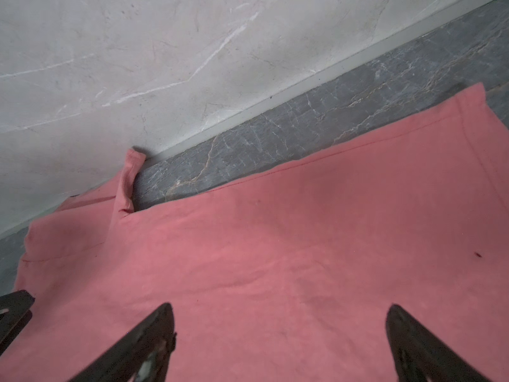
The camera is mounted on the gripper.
Follow the gripper's pointing line: does it get within 4 cm of the cloth at column 282, row 259?
no
